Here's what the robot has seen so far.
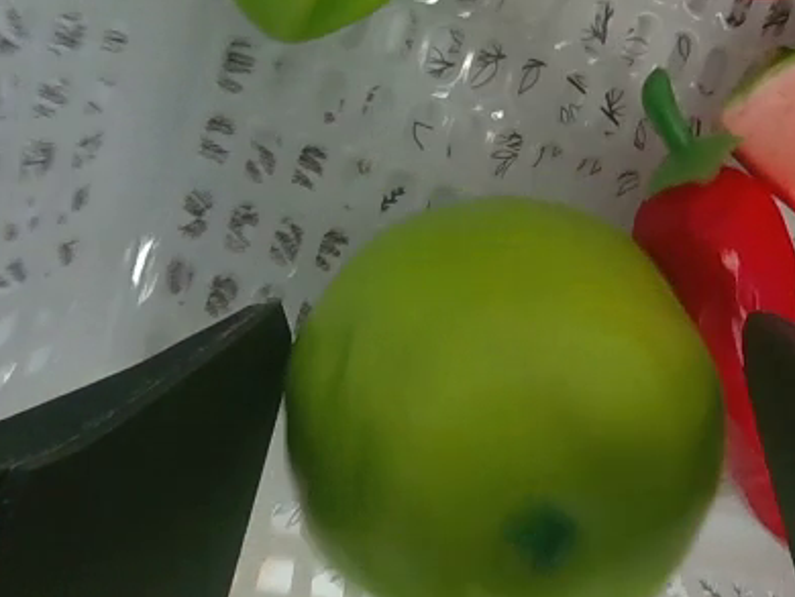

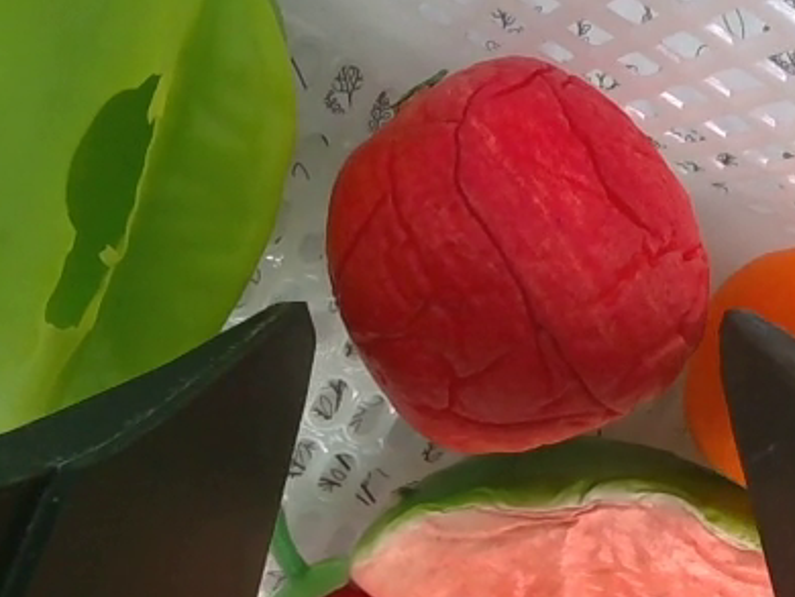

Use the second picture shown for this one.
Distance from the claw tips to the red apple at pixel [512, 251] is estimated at 4 cm.
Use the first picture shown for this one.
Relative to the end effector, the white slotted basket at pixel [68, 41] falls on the left.
